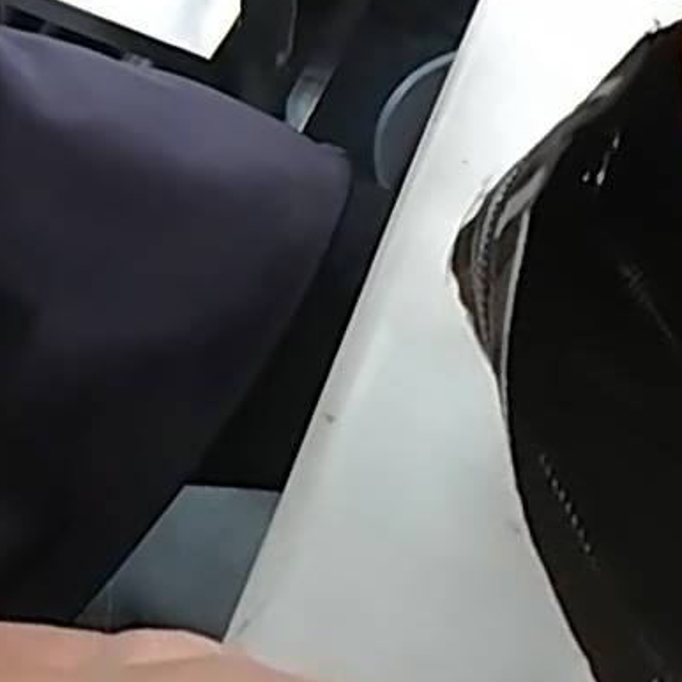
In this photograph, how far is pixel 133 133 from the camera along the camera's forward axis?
45.9cm

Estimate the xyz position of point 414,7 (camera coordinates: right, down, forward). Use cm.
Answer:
(9.2, -41.7, 126.0)

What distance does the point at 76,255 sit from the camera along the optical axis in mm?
434

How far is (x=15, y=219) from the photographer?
16.87 inches

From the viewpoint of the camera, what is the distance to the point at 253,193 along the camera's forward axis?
0.47 m

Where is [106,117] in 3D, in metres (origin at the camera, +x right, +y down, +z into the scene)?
(-0.105, -0.100, 0.458)

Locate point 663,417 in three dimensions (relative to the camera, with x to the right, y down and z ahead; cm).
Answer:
(7.1, 1.6, 23.7)

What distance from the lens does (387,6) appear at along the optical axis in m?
1.27

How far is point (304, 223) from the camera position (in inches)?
18.34

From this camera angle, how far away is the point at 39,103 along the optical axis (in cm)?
44.9

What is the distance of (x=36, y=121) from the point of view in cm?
44.3

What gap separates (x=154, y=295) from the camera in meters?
0.44
